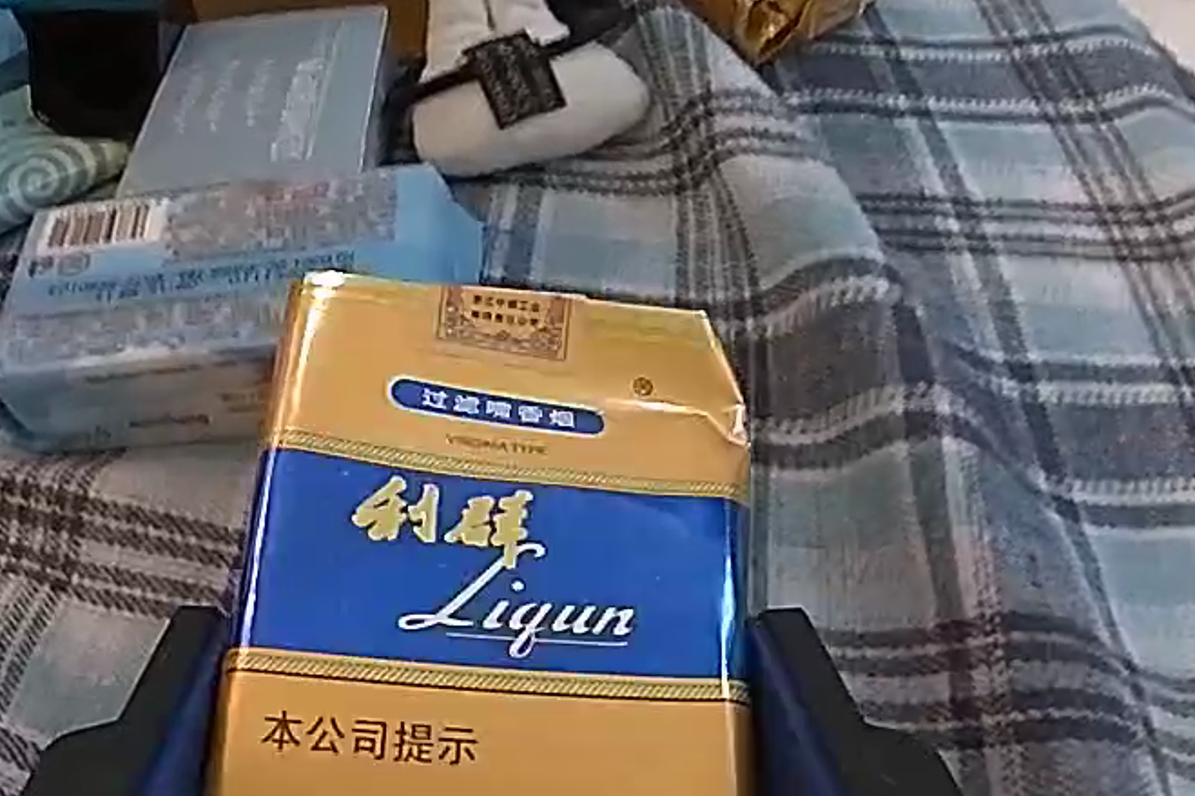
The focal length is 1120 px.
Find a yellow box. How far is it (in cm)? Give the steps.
Position in the image: (485, 718)
Opposite edges: (239, 636), (743, 682)
Size in the image = √((743 - 239)² + (682 - 636)²) = 506 px
Physical size ≈ 5.1 cm
Distance from the camera = focal length × physical size / size in the image = 1120 × 5.1 / 506 = 11.3 cm
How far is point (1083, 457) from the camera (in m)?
0.157
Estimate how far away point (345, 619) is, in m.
0.108
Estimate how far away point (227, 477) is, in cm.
17.1
